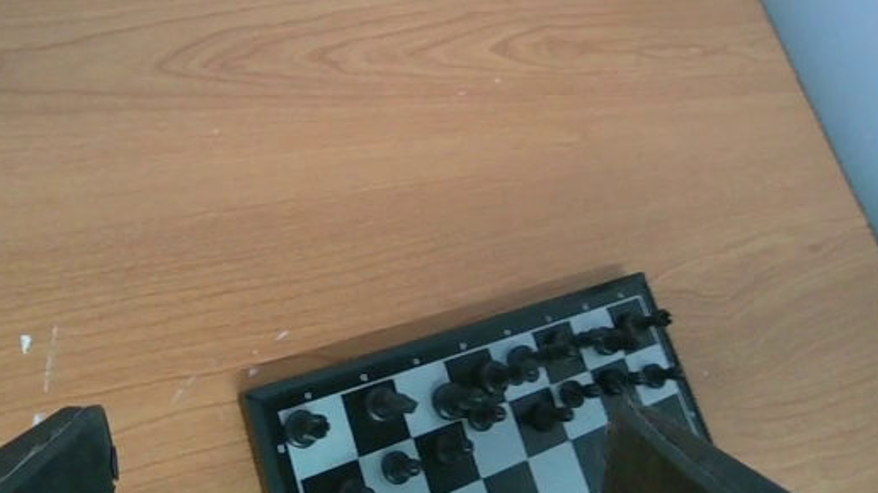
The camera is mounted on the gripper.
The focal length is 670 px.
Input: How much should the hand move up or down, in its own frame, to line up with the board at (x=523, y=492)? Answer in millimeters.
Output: down 215 millimeters
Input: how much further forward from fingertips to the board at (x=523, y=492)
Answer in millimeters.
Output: about 185 millimeters
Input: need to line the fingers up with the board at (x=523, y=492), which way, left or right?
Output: right
